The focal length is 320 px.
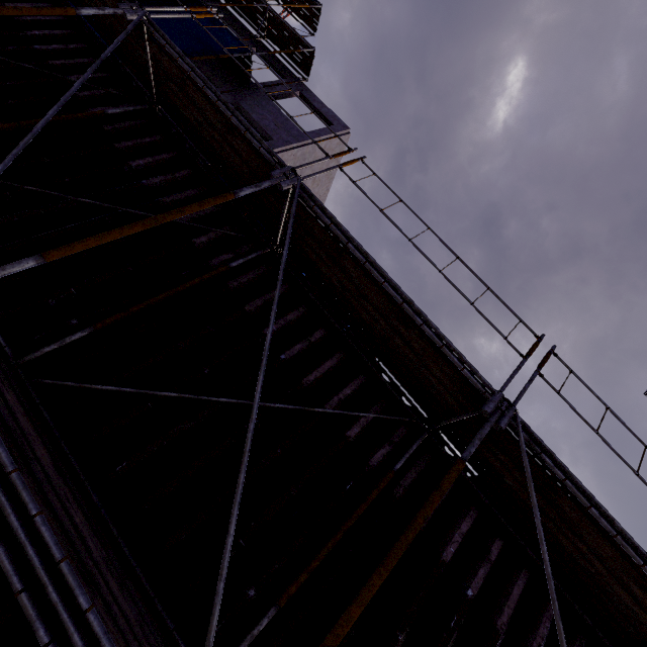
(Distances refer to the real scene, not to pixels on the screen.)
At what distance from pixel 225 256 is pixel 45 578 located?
14.5 feet

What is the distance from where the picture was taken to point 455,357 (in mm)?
3859

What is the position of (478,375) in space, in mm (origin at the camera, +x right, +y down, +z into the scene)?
(1842, 618, 3840)

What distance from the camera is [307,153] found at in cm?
1641

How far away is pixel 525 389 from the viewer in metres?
3.96

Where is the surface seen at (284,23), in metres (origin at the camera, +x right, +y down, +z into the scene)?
(-2.10, -16.16, 17.44)

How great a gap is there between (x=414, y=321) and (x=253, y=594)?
3.68 m

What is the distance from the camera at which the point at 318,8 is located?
19.8 m

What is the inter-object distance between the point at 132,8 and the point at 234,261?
4.25 metres

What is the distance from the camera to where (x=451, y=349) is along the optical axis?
12.9 feet

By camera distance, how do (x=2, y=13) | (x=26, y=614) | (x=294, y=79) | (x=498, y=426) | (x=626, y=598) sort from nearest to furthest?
(x=26, y=614) < (x=498, y=426) < (x=626, y=598) < (x=2, y=13) < (x=294, y=79)

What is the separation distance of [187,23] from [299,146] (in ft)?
22.5

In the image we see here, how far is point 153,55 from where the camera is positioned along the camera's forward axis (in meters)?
5.75

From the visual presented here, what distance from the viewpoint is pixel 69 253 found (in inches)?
122

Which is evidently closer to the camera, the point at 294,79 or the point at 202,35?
the point at 202,35

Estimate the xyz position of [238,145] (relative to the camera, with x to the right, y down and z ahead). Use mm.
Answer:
(-1370, -2861, 5188)

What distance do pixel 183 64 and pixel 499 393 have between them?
6435mm

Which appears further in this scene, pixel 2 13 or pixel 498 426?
pixel 2 13

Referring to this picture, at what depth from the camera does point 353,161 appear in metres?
5.05

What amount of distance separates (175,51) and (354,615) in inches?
300

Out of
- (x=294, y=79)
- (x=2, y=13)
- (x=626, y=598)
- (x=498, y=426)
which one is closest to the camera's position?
(x=498, y=426)

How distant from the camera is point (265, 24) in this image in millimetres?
18391
